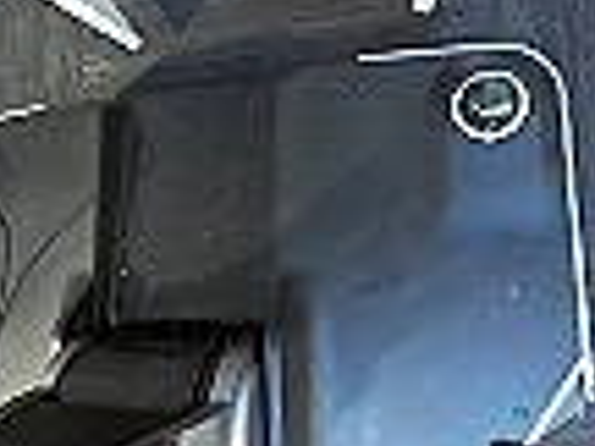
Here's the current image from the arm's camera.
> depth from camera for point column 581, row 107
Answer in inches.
Measured from the camera, point column 581, row 107 is 25.4 in away.
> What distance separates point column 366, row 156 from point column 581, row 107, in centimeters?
The distance from point column 366, row 156 to point column 581, row 107 is 38.2 cm.
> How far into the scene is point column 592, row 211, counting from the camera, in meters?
Measured from the camera, point column 592, row 211 is 0.642 m away.
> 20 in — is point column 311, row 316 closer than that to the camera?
Yes
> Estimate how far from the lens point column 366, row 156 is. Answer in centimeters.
In camera coordinates, point column 366, row 156 has a depth of 42.4 cm.
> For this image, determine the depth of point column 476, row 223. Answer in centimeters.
Seen from the camera, point column 476, row 223 lies at a depth of 39.6 cm.
